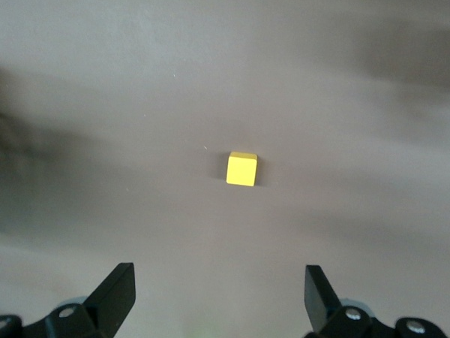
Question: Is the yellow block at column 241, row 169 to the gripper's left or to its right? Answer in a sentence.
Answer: Relative to the end effector, the yellow block at column 241, row 169 falls on the right.

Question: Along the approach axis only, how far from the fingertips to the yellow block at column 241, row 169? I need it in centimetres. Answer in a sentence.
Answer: To be level with the yellow block at column 241, row 169, the gripper must still advance 35.1 cm.

